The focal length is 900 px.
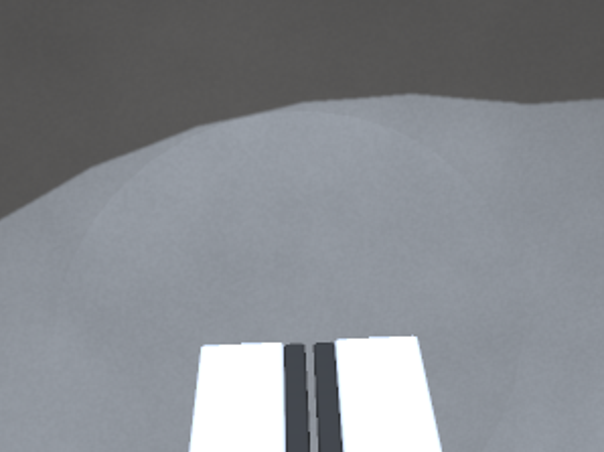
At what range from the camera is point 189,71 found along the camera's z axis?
0.458 feet

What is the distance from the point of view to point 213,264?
15.0cm

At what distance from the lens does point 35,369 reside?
0.15 meters

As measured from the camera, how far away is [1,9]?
4.87 inches

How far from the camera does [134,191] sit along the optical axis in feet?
0.47

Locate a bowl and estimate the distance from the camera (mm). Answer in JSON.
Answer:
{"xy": [290, 114], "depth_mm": 145}

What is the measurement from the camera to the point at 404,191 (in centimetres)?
15.1
